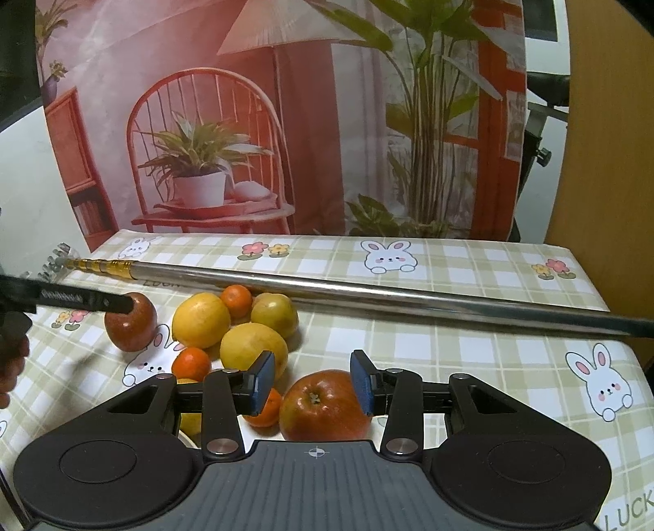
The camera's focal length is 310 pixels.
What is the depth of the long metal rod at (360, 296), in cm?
33.5
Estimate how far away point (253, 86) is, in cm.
50.8
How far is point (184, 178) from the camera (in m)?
0.66
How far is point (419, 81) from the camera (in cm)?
45.3
